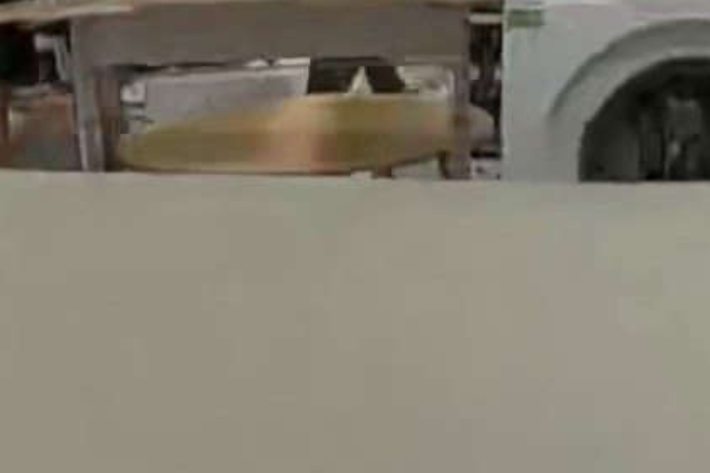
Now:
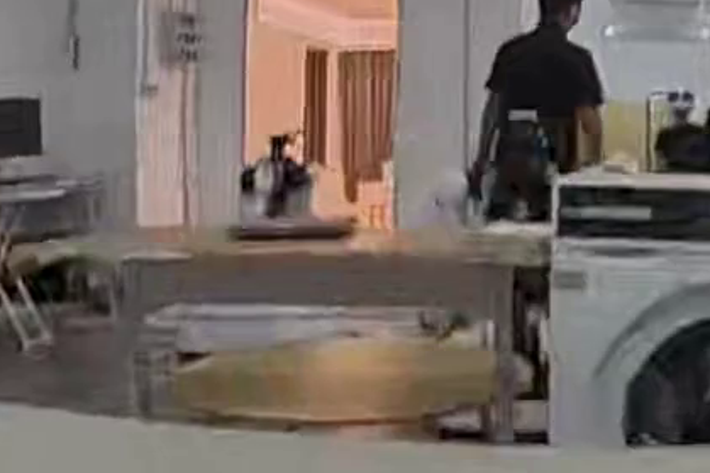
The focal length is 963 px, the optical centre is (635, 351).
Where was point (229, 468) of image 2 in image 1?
[155, 212]
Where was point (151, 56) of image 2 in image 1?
out of view
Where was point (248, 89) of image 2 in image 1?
out of view
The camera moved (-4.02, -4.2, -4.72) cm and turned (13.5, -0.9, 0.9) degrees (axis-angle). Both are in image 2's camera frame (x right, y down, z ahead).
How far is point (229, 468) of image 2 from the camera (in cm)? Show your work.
Same point in image 1: (155, 212)
Lens distortion: too large to triangulate
Depth by eye ≈ 90.5 cm
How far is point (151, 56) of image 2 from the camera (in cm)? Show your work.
Same point in image 1: out of view, so can't triangulate
Depth by eye ≈ 554.9 cm
